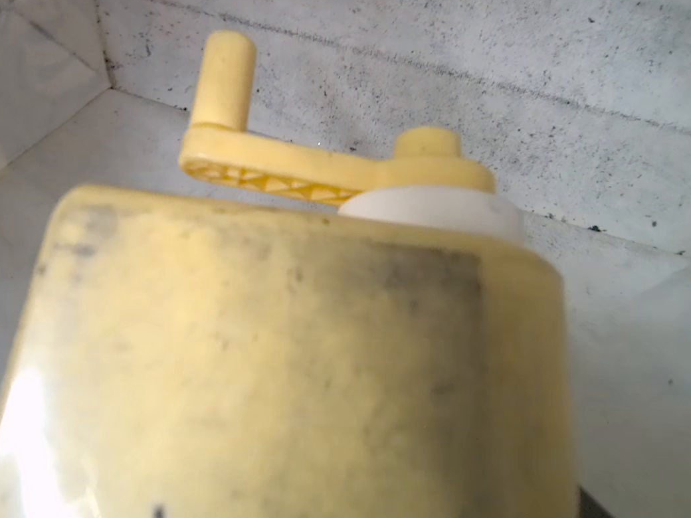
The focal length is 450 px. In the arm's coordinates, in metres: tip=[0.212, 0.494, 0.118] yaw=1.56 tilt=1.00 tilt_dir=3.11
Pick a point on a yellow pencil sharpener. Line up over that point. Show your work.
Yellow pencil sharpener: pixel (275, 382)
Where the gripper would land: (294, 476)
Error right in the picture ~ -0.003 m
Error up in the picture ~ 0.008 m
Picture right, in the arm's axes = (cos(yaw), sin(yaw)) = (cos(1.56), sin(1.56)) = (0.011, 1.000)
Picture up, in the arm's axes = (-sin(yaw), cos(yaw)) = (-1.000, 0.011)
Move = error right * picture right + error up * picture up = -0.003 * (0.011, 1.000) + 0.008 * (-1.000, 0.011) = (-0.008, -0.003) m
Goal = tip + move = (0.212, 0.494) + (-0.008, -0.003) = (0.204, 0.491) m
Length of the move = sqrt((-0.008)**2 + (-0.003)**2) = 0.009 m
Already lined up (within 0.02 m)? 0.009 < 0.02, so yes
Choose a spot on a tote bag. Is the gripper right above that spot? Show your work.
Tote bag: pixel (550, 75)
Where the gripper would land: (294, 476)
Error right in the picture ~ 0.121 m
Error up in the picture ~ 0.159 m
Picture right, in the arm's axes = (cos(yaw), sin(yaw)) = (cos(1.56), sin(1.56)) = (0.011, 1.000)
Picture up, in the arm's axes = (-sin(yaw), cos(yaw)) = (-1.000, 0.011)
Move = error right * picture right + error up * picture up = 0.121 * (0.011, 1.000) + 0.159 * (-1.000, 0.011) = (-0.158, 0.123) m
Goal = tip + move = (0.212, 0.494) + (-0.158, 0.123) = (0.054, 0.617) m
Length of the move = sqrt((-0.158)**2 + 0.123**2) = 0.200 m
Lined up (within 0.02 m)? 0.200 >= 0.02, so no
